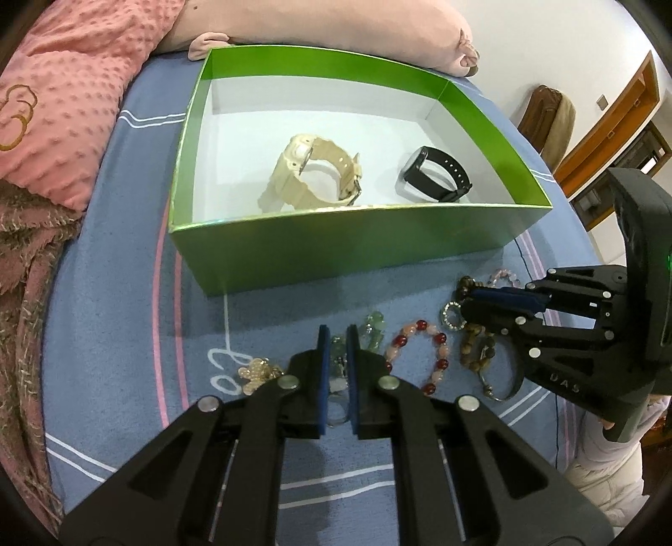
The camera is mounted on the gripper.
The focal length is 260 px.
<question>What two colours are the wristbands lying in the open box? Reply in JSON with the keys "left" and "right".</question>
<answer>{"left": "cream", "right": "black"}</answer>
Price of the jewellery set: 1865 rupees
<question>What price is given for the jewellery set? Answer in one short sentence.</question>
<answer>The jewellery set is priced at 1865 rupees.</answer>
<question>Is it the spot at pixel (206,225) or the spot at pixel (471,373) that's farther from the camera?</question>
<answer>I'd go with the spot at pixel (471,373).</answer>
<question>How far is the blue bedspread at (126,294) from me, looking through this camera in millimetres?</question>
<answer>The blue bedspread at (126,294) sits about 124 millimetres away.</answer>
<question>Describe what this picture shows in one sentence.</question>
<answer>Two black robotic grippers reach over a blue bedspread scattered with bracelets and other small jewellery, in front of an open green box holding a cream wristband and a black one.</answer>
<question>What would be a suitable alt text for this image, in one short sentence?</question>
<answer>Black grippers work among jewellery on a bed beside an open green box.</answer>
